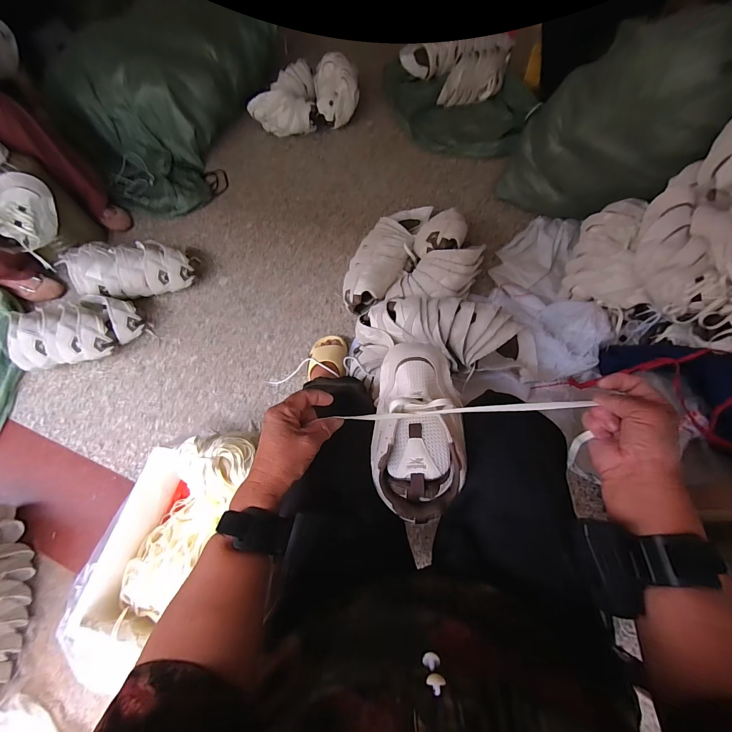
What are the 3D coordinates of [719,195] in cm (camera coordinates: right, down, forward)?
(66.0, -31.7, 63.6)

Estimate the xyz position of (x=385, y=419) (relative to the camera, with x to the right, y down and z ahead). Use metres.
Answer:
(0.025, 0.068, 0.429)

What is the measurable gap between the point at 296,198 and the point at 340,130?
401mm

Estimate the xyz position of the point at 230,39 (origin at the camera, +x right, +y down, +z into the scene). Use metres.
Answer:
(-0.515, -1.244, 1.298)

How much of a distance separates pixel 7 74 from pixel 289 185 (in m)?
1.125

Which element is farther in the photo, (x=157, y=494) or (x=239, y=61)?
(x=239, y=61)

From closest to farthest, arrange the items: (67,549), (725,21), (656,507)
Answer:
(656,507) → (725,21) → (67,549)

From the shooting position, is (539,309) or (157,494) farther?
(539,309)

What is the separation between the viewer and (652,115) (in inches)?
26.86

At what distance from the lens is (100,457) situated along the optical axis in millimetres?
897

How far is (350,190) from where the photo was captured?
1.261 metres

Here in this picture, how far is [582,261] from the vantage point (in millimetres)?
886

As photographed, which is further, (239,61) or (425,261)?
(239,61)

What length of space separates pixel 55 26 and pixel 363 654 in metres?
2.431

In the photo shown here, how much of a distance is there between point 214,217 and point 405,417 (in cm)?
116.9

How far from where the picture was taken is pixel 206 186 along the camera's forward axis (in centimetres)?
127.1

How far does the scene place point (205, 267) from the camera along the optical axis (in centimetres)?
113.9

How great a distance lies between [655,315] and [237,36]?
5.633ft

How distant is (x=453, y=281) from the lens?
2.948 ft

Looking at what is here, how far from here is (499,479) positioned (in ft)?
1.292

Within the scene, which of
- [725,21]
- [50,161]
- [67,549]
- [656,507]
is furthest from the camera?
[50,161]

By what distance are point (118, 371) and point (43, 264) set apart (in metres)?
0.418

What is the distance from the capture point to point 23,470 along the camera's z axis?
36.01 inches
